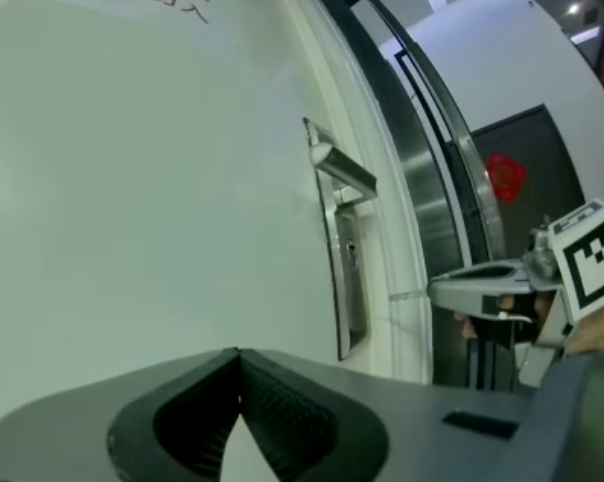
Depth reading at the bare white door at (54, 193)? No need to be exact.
8 cm.
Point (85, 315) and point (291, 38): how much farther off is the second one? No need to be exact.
32 cm.
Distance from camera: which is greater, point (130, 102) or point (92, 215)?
Point (130, 102).
